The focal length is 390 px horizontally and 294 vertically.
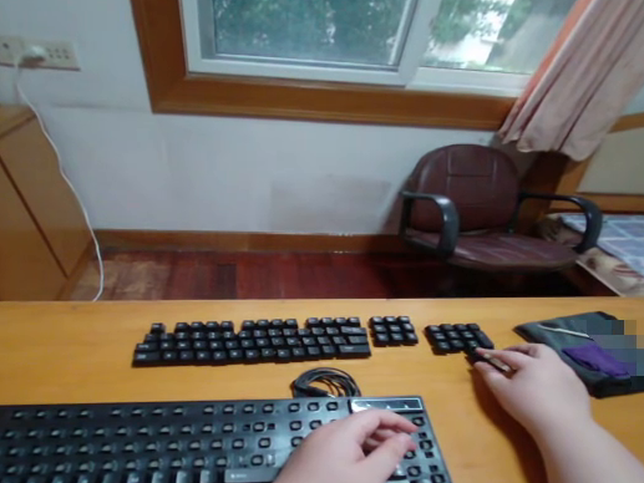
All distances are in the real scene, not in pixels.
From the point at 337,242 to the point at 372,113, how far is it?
2.264ft

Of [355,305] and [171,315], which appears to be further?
[355,305]

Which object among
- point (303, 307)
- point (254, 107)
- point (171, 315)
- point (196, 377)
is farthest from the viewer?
point (254, 107)

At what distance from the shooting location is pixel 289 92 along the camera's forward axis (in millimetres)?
1585

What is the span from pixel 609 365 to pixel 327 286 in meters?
1.350

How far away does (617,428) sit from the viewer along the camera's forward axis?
1.292ft

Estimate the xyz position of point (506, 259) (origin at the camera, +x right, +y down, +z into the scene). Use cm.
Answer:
(59.4, 9.0, 134.1)

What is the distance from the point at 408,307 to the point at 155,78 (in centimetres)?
139.7

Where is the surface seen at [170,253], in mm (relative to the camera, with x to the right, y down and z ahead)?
(-720, 81, 1841)

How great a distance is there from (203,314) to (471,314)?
38.0cm

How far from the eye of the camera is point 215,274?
1704 millimetres

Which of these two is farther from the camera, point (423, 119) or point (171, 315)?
point (423, 119)

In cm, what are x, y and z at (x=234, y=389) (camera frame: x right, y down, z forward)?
(-9.1, 20.3, 36.4)

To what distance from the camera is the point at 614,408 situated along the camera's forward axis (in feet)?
1.381

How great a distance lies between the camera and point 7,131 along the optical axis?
1.191 m

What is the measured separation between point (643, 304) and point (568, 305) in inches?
4.61

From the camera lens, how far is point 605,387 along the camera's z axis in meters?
0.435

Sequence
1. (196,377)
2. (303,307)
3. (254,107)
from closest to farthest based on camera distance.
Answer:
(196,377), (303,307), (254,107)

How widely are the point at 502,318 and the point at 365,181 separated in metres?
1.365

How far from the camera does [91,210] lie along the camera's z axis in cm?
166.3

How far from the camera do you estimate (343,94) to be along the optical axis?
161.9 cm

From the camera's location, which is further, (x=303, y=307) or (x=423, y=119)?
(x=423, y=119)

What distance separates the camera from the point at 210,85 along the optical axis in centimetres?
150.8
